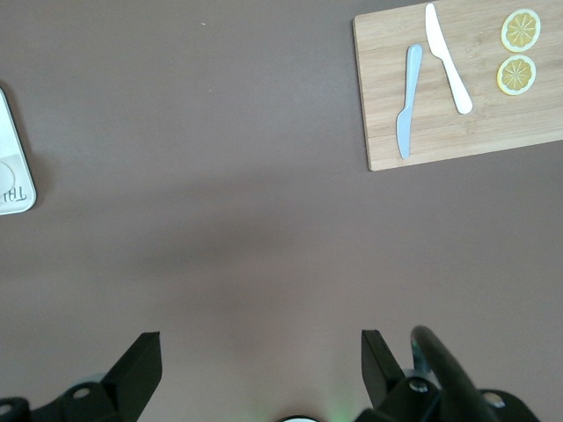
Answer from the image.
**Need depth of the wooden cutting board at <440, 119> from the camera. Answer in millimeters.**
About 543mm

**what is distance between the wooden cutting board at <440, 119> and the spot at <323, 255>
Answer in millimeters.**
About 297mm

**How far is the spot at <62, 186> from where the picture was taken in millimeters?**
About 579mm

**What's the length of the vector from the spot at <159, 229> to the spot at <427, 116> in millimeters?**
About 488mm

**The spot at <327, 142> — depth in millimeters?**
About 562mm

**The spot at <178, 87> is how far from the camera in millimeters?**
About 542mm

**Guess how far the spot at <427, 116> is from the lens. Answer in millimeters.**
About 542mm

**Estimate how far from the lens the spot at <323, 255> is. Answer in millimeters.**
About 607mm

